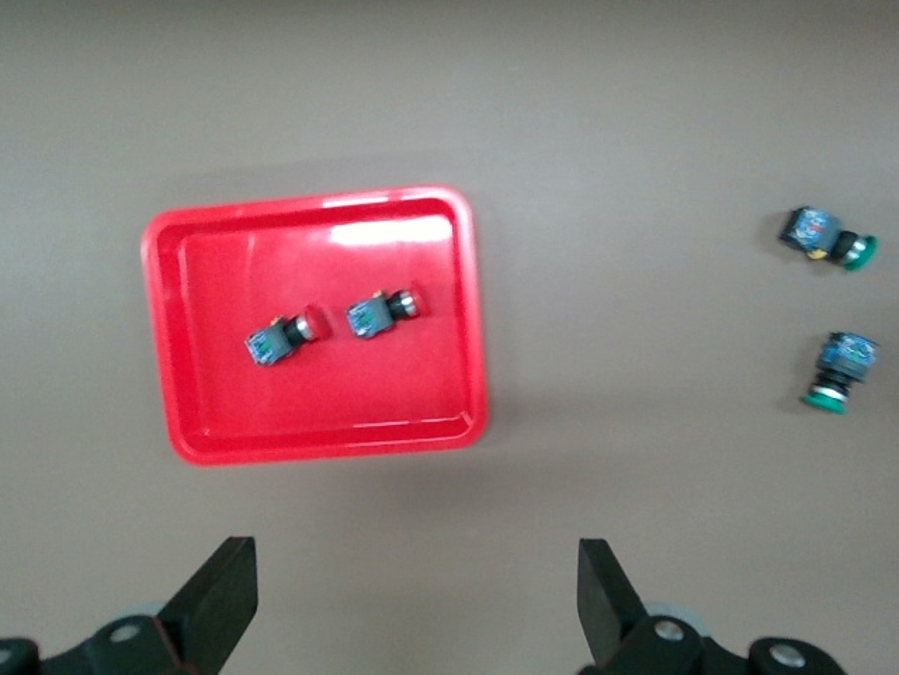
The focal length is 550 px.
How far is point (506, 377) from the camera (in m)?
0.58
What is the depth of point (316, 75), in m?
0.55
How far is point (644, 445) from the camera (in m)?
0.58
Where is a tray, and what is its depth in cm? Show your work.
Location: (229, 267)
Endpoints: (154, 339), (479, 313)
Apparent span = sqrt((479 - 154)**2 + (339 - 313)**2) = 326 px
Actual span ~ 33.5 cm
Distance from the camera = focal length * actual span / apparent span = 550 * 33.5 / 326 = 56.5 cm
